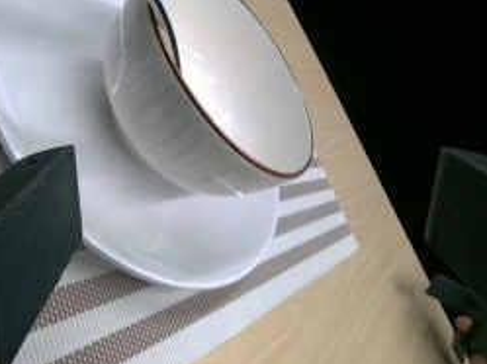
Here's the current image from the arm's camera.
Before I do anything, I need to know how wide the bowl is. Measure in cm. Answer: 9.9 centimetres
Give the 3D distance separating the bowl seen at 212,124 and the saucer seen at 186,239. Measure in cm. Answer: 7.9 centimetres
